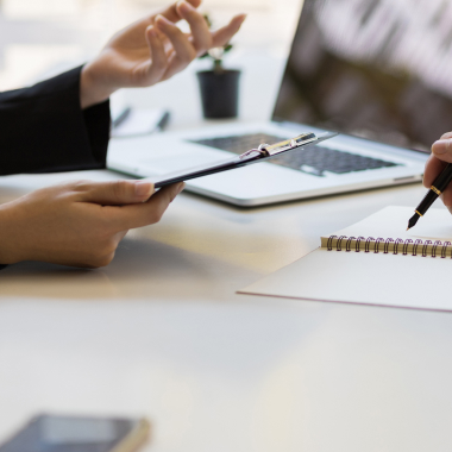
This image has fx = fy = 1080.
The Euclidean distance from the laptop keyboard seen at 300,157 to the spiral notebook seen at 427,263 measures 0.368 meters.
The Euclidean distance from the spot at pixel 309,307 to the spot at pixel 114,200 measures 0.186 meters.
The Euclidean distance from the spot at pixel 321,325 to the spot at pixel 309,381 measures 0.073 meters.
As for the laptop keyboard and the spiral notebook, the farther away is the laptop keyboard.
